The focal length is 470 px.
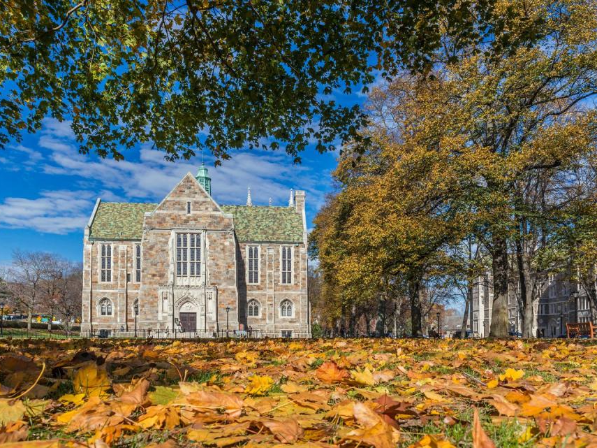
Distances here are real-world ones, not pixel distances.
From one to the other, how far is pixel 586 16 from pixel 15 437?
818 inches

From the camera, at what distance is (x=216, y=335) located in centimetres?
3631

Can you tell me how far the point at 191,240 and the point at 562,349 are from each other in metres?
35.5

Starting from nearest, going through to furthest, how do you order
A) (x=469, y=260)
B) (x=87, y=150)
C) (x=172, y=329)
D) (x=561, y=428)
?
1. (x=561, y=428)
2. (x=87, y=150)
3. (x=469, y=260)
4. (x=172, y=329)

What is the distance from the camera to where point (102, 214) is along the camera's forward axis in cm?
4645

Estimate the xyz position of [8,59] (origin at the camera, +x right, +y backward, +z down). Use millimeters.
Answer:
(-6047, -9719, -3429)

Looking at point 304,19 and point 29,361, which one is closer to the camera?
point 29,361

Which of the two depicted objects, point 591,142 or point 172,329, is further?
point 172,329

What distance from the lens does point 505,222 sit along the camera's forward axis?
53.2 feet

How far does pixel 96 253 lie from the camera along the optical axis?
43.9 m

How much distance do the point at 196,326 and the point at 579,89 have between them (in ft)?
102

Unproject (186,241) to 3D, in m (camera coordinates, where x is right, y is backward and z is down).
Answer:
(-9.58, -39.98, 1.49)

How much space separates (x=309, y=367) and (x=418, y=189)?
605 inches

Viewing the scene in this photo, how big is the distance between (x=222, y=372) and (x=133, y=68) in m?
7.88

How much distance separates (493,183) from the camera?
56.1 feet

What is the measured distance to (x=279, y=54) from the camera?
823cm

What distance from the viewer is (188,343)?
29.0 feet

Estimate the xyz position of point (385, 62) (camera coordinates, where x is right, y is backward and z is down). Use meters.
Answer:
(1.62, -8.78, -3.00)

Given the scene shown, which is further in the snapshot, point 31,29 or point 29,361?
point 31,29

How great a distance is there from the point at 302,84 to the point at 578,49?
14.4 m

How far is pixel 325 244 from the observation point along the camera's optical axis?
32.2 metres

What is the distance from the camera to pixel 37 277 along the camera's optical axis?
187 feet

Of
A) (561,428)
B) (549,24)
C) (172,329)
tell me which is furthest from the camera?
(172,329)
